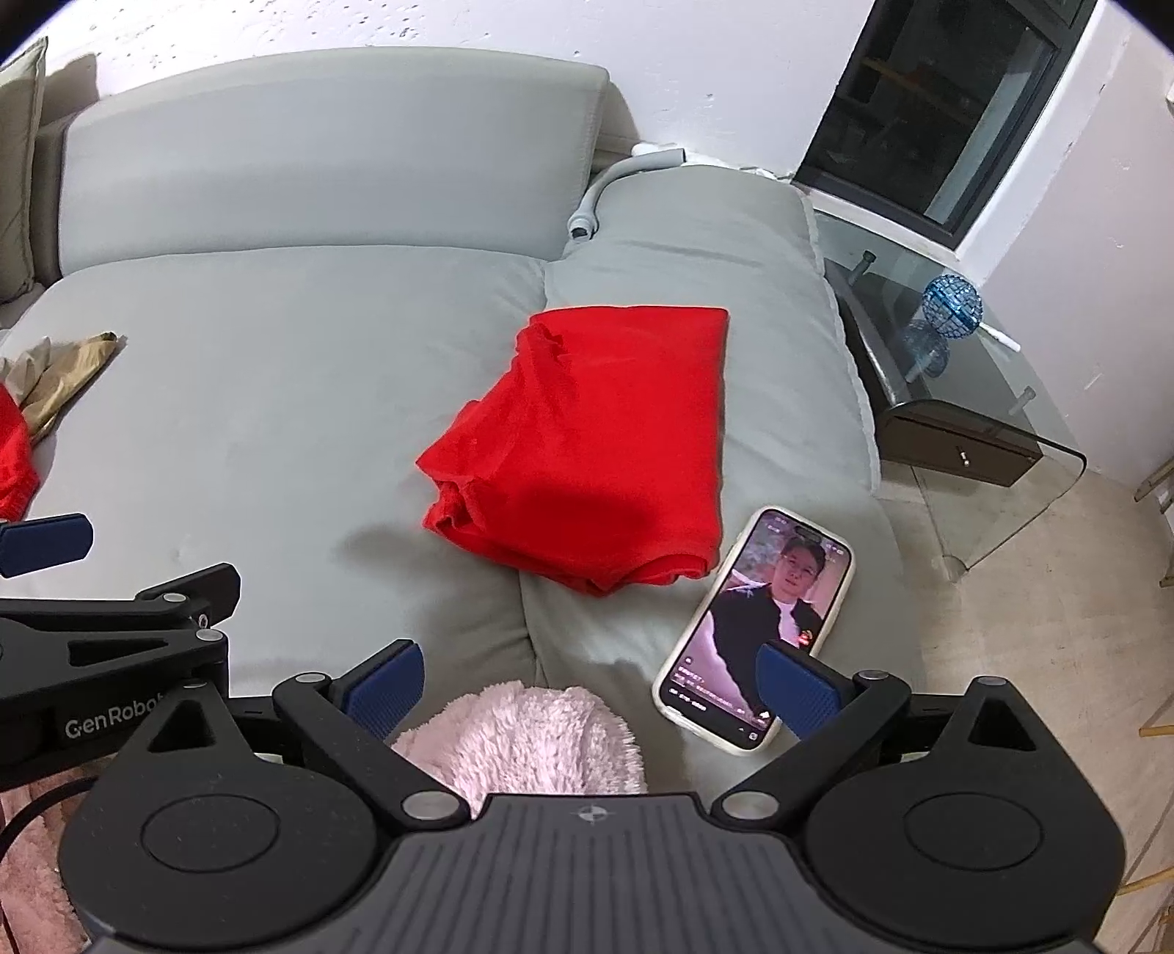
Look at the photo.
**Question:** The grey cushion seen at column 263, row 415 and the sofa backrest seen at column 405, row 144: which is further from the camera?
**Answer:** sofa backrest

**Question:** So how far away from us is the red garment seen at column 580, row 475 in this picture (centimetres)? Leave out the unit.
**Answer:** 38.0

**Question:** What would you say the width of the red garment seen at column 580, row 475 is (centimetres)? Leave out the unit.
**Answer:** 20.8

